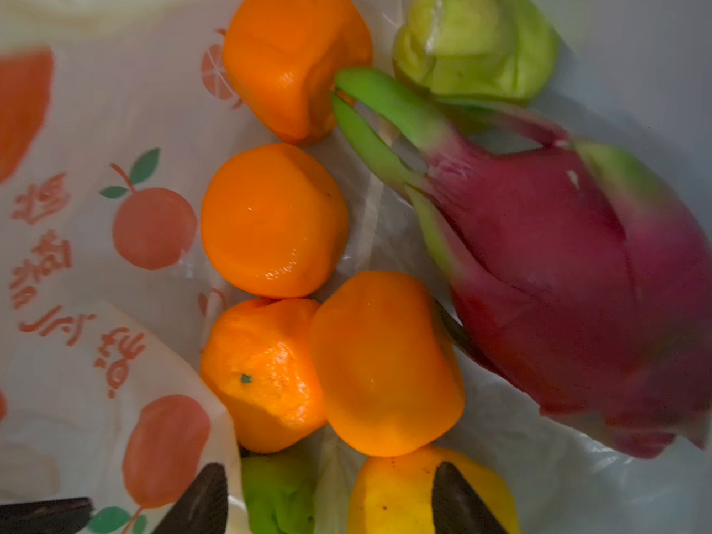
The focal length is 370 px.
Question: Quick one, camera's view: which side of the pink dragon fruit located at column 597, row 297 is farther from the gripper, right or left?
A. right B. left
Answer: A.

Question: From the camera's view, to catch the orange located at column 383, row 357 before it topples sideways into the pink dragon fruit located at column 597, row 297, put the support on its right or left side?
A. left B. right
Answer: B.

